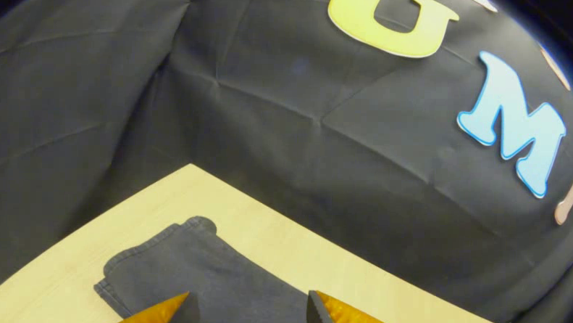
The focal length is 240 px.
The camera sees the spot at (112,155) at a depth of 921 millimeters.
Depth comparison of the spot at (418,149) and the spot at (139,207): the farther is the spot at (418,149).
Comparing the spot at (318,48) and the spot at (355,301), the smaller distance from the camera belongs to the spot at (355,301).
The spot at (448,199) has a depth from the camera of 532 millimeters.
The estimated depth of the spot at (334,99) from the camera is 625 millimeters.
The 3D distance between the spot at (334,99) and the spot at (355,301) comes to 566 millimeters.
